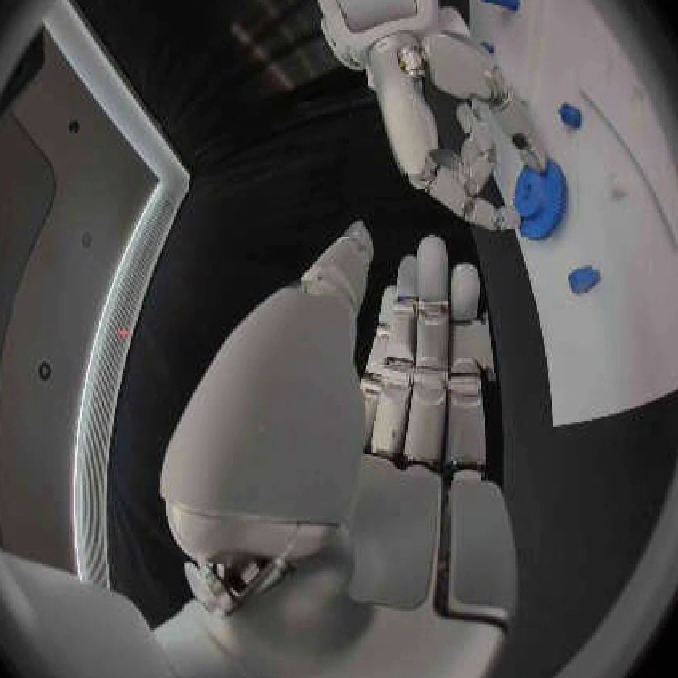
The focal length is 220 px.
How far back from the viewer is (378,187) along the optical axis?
788mm

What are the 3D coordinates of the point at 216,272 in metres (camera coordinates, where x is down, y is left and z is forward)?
(-0.238, 0.552, 0.864)

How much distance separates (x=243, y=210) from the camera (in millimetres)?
948

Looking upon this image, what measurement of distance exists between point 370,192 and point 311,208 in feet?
0.827

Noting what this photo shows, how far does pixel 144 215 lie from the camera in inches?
35.68

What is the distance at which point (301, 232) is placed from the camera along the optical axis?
0.812m

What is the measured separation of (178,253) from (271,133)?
2.805 feet

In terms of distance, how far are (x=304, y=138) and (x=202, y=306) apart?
933mm

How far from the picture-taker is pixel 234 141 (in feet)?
3.677

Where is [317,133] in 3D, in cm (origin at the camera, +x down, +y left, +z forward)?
(-93.9, 11.2, 101.4)

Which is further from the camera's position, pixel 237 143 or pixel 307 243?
pixel 237 143

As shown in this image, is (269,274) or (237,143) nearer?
(269,274)

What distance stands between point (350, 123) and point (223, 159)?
0.930 meters

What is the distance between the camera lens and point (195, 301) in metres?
0.842

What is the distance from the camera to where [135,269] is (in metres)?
0.881

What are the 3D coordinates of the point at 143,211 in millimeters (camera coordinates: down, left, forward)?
(-617, 1197, 892)

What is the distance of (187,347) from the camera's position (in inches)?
30.62

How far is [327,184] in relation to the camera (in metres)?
0.864

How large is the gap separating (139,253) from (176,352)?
2.175 ft

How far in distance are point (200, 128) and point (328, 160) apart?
3.260 ft
